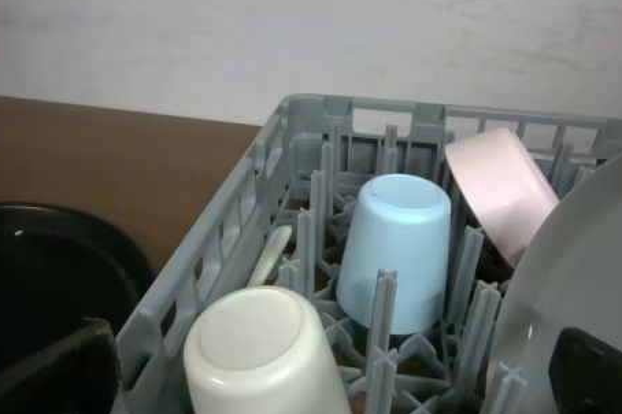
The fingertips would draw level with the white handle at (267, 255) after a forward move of 22 centimeters.
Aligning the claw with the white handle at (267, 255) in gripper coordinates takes 5 centimeters to the left and 12 centimeters down.
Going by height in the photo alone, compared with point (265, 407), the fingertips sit higher.
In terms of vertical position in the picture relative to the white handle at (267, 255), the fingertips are further down.
